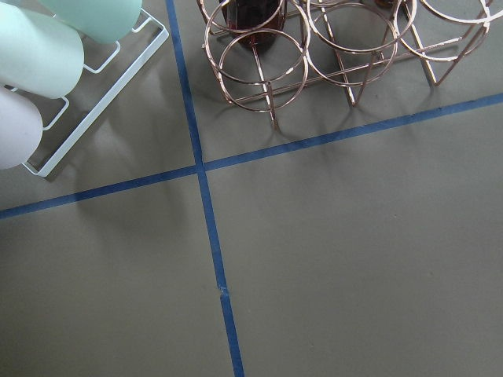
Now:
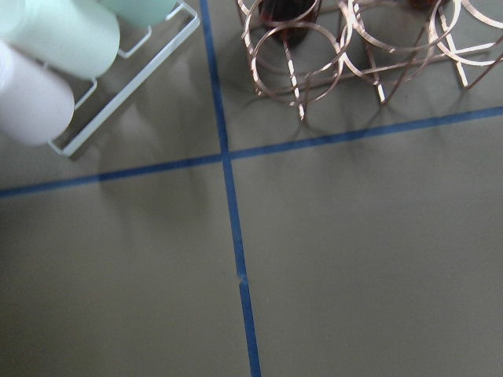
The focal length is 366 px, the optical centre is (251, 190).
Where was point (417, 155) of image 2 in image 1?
[391, 155]
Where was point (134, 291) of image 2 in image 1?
[117, 308]
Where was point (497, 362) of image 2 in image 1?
[483, 358]
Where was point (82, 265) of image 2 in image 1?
[63, 284]
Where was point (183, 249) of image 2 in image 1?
[163, 263]
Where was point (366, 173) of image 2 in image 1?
[341, 175]
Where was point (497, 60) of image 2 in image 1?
[462, 54]
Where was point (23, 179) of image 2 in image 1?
[1, 202]
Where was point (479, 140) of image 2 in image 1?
[452, 135]
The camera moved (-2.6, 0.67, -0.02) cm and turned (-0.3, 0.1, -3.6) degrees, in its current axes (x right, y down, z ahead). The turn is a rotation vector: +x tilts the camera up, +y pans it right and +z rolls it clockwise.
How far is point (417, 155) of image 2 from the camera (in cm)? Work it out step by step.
Match in image 1: (391, 155)
Lens distortion: small
Corrected for the turn = (391, 155) rotated by (0.3, -0.1, 3.6) degrees = (392, 162)
Shift in x = 392 - 417 = -25 px
Pixels from centre = 392 - 251 = 141 px
Depth = (focal length * move right - pixels from centre * move ahead) / shift = (366 * (-2.6) - 141 * (-0.02)) / (-25) = (-951.6 - (-2.82)) / (-25) = -948.78 / (-25) = 38.0 cm
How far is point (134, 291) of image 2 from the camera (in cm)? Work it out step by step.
Match in image 1: (117, 308)
Lens distortion: small
Corrected for the turn = (117, 308) rotated by (0.3, -0.1, 3.6) degrees = (109, 297)
Shift in x = 109 - 134 = -25 px
Pixels from centre = 109 - 251 = -142 px
Depth = (focal length * move right - pixels from centre * move ahead) / shift = (366 * (-2.6) - (-142) * (-0.02)) / (-25) = (-951.6 - 2.84) / (-25) = -954.44 / (-25) = 38.2 cm
